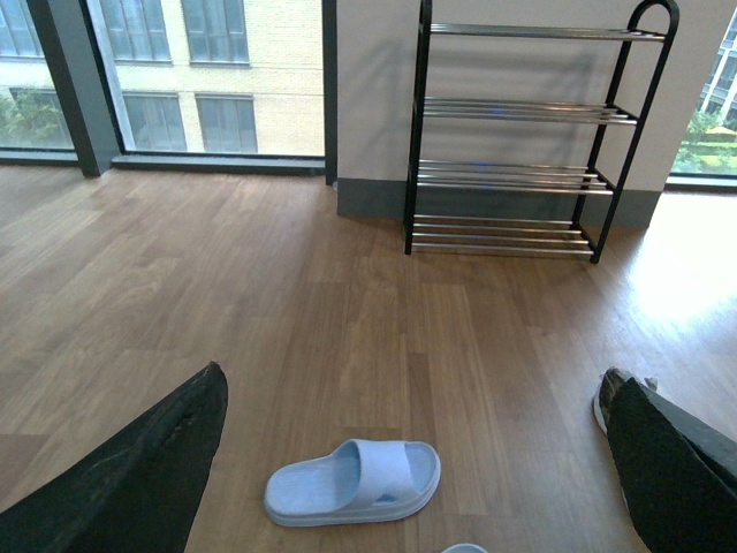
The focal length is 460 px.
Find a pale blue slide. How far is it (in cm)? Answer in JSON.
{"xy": [366, 480], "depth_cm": 58.1}
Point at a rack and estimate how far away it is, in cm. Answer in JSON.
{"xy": [431, 230], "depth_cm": 130.0}
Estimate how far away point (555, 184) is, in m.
1.337
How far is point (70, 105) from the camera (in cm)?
153.8
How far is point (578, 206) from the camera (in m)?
1.347
